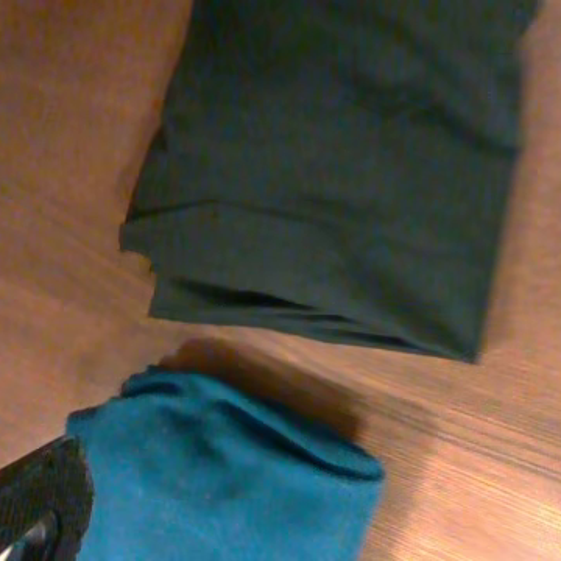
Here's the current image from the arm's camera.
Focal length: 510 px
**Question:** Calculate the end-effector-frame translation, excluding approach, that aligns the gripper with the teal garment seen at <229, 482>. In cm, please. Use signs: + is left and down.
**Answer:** (+6.1, +15.3)

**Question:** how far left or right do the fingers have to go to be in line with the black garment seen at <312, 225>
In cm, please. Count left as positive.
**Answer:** +1.5

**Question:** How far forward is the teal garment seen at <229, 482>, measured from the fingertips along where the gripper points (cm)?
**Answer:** 13.4

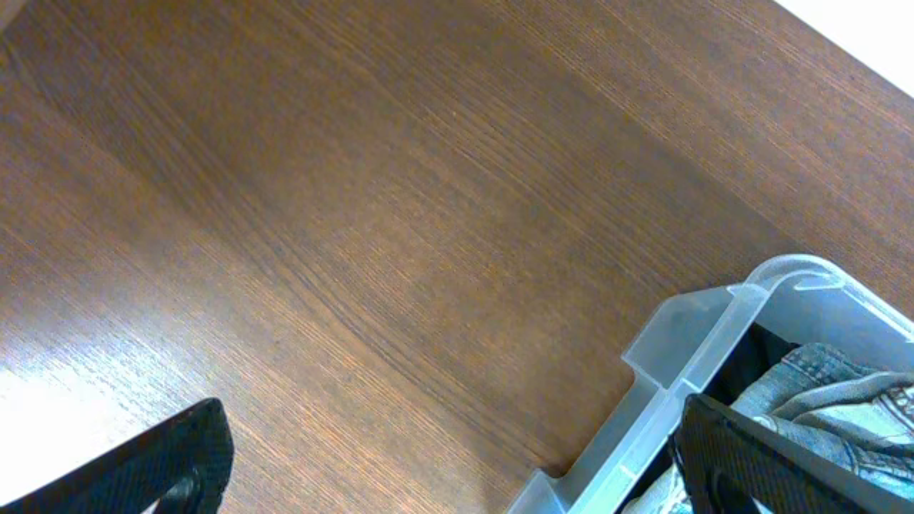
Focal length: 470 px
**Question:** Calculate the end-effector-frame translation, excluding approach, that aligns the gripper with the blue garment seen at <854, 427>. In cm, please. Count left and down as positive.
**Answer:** (-27.3, +17.2)

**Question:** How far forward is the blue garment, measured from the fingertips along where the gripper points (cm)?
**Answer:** 16.2

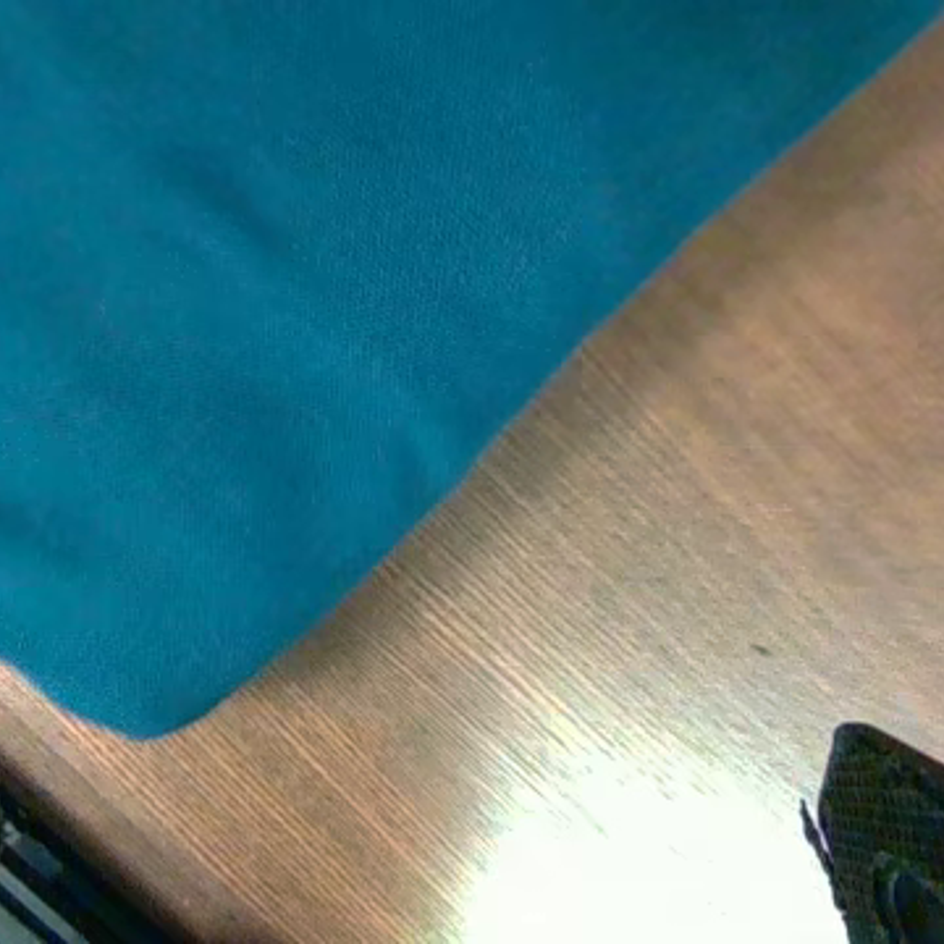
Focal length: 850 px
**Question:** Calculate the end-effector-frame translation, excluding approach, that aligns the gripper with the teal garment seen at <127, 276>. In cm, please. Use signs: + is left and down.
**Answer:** (+5.3, -3.6)

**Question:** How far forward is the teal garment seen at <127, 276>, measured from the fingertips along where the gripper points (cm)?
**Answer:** 8.6

